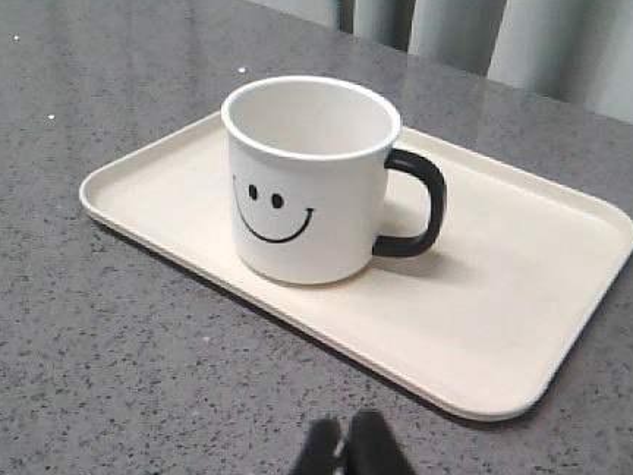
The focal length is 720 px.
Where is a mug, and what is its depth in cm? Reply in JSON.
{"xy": [311, 140], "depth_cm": 43.0}
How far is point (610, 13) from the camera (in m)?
0.599
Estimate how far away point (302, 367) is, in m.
0.360
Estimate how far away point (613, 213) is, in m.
0.470
